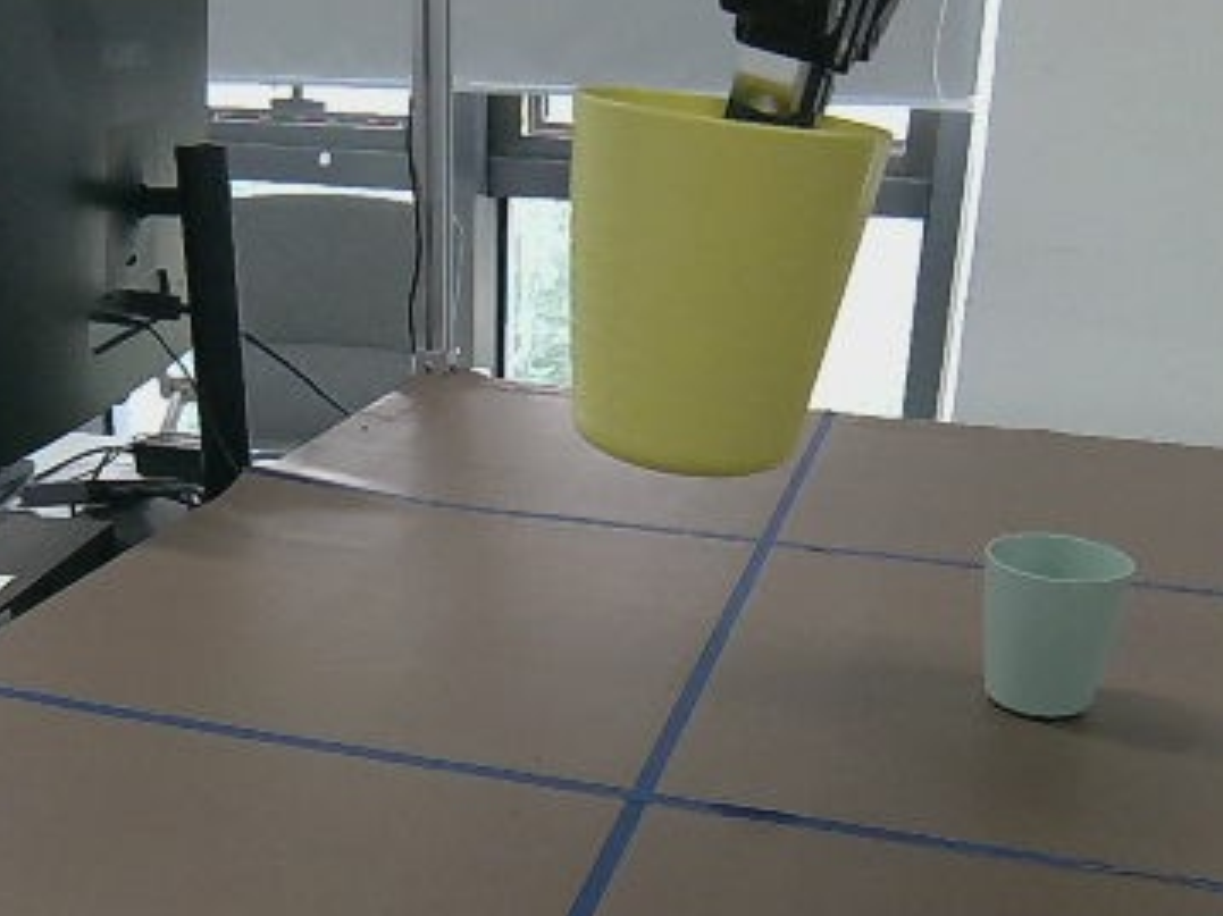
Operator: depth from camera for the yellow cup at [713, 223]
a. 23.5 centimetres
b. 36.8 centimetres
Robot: b.
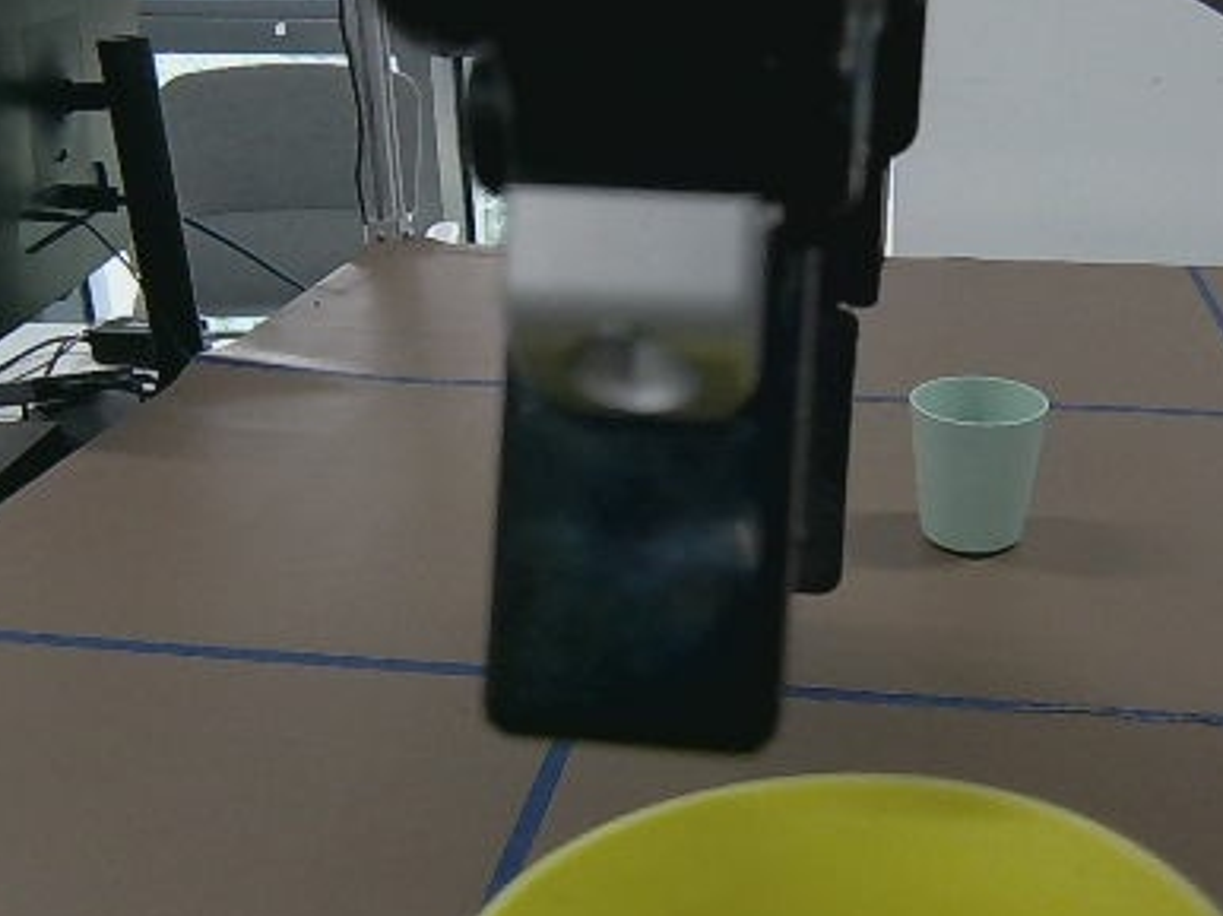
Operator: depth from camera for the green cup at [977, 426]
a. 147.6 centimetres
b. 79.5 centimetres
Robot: b.
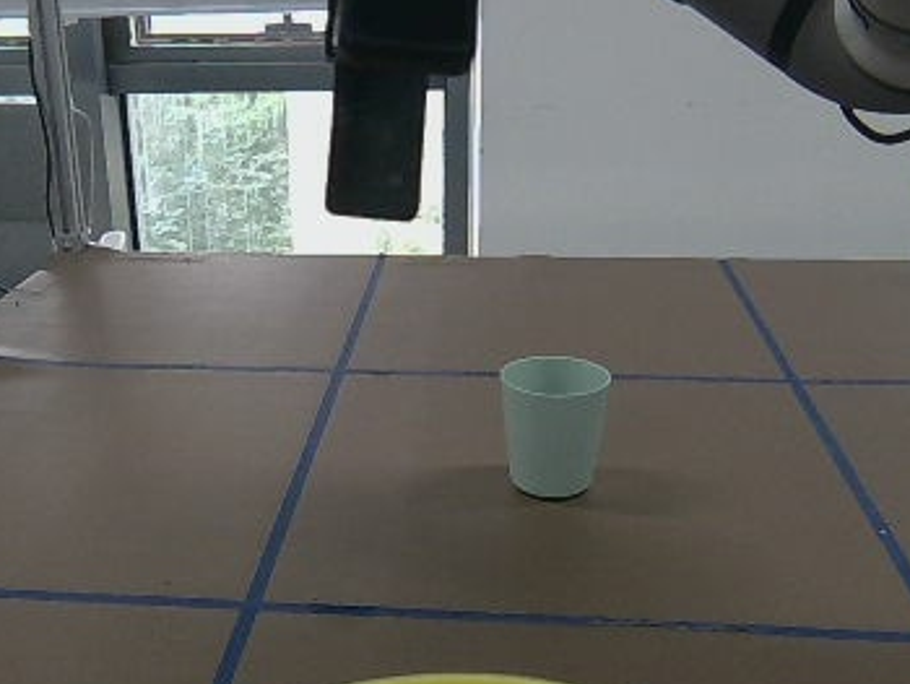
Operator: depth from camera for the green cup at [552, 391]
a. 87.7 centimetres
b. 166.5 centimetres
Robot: a.
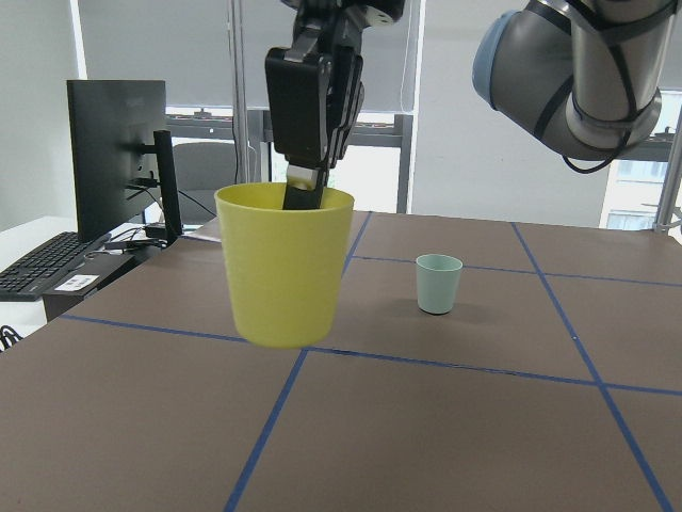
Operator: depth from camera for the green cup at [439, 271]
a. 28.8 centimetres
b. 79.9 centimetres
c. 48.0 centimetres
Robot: b.
